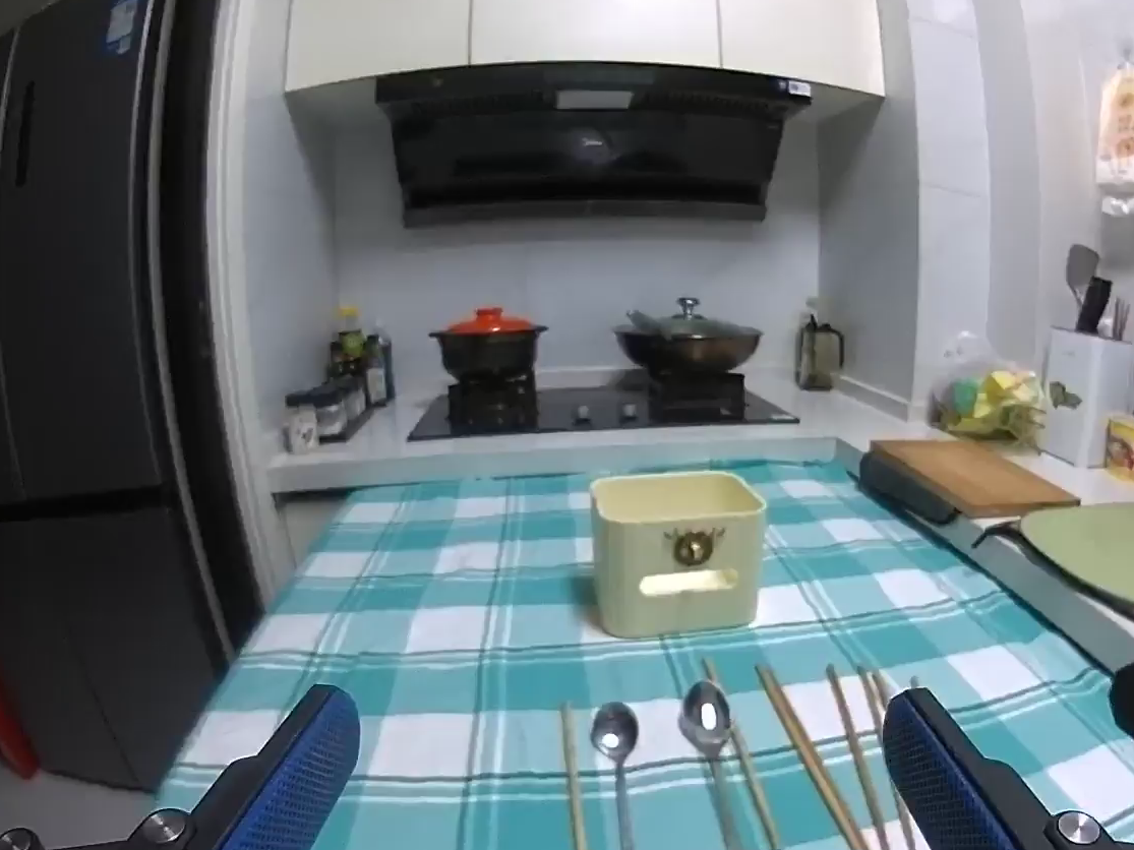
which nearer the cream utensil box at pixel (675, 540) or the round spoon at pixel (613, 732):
the round spoon
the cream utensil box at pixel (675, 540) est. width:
16 cm
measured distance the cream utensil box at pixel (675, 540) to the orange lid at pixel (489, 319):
84 cm
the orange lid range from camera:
123 cm
